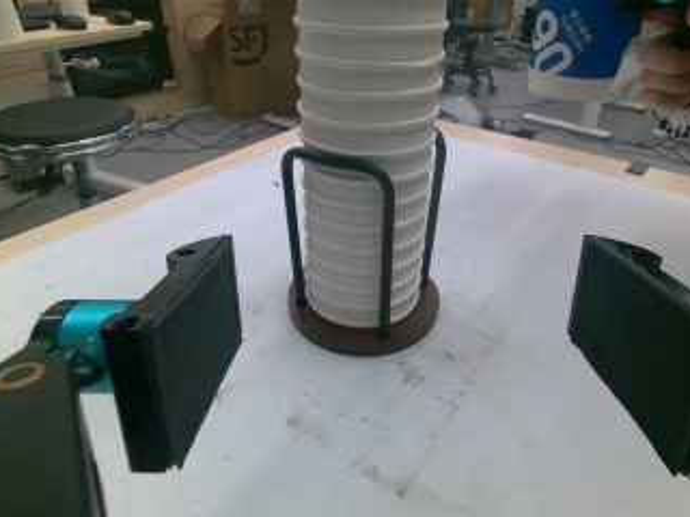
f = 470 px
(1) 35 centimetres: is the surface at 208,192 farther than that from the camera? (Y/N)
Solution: Y
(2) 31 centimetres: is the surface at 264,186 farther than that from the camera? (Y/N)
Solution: Y
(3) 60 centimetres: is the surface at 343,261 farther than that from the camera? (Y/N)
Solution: N
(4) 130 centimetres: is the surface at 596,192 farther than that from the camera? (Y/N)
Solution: N
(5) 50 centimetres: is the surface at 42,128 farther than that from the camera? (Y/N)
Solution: Y
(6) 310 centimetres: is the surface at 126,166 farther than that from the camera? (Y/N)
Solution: N
